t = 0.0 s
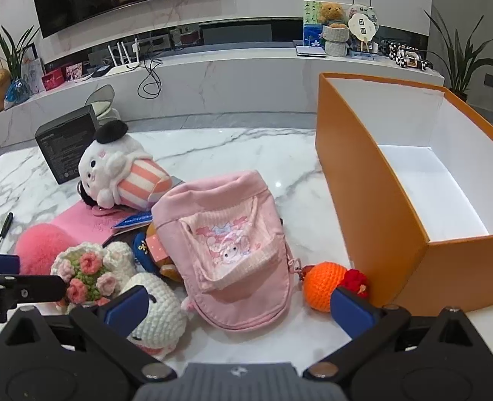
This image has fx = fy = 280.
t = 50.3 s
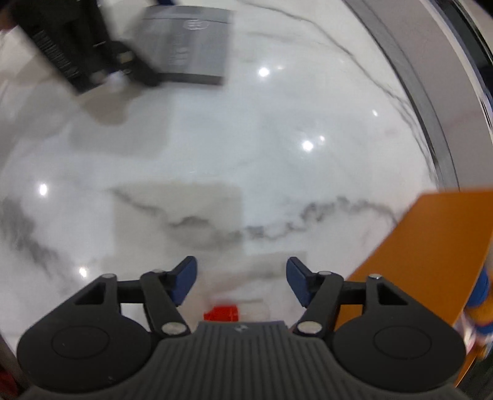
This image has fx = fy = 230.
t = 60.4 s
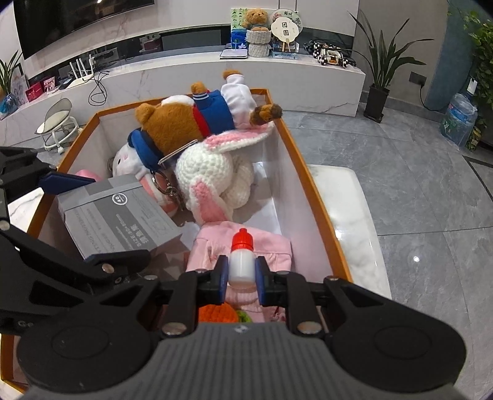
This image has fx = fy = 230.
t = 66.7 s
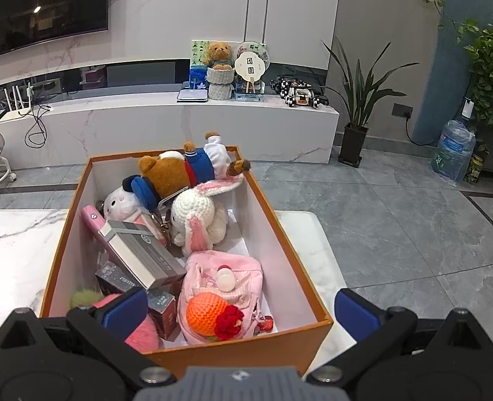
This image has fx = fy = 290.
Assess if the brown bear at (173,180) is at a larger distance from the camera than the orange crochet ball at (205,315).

Yes.

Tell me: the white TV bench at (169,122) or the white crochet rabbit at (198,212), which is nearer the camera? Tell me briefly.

I'd say the white crochet rabbit.

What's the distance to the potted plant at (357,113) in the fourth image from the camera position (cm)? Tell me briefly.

That's 151.3cm.

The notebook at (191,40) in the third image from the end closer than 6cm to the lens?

No.

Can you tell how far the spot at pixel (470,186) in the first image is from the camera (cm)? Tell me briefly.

30.2cm.

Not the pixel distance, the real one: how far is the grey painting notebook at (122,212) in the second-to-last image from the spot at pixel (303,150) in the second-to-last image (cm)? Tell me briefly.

approx 95.9cm

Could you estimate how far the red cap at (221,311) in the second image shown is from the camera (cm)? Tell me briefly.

15.3cm, roughly.

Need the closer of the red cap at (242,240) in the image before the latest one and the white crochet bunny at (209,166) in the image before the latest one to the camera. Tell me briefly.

Should be the red cap.

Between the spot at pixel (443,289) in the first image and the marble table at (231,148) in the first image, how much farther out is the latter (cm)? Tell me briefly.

Estimated 27.5cm.

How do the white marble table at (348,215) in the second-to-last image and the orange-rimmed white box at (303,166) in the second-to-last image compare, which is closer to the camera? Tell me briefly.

That's the orange-rimmed white box.

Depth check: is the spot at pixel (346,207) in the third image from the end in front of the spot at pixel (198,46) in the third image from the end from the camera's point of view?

No.

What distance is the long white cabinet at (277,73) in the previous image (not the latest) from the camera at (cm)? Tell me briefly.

It's about 107.7cm away.

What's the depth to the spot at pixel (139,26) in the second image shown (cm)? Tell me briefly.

Somewhere near 13.4cm.

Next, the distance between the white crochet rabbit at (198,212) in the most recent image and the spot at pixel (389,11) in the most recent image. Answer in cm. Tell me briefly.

179.8cm or so.

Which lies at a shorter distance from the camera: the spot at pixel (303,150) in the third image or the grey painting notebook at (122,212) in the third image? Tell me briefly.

That would be the grey painting notebook at (122,212) in the third image.

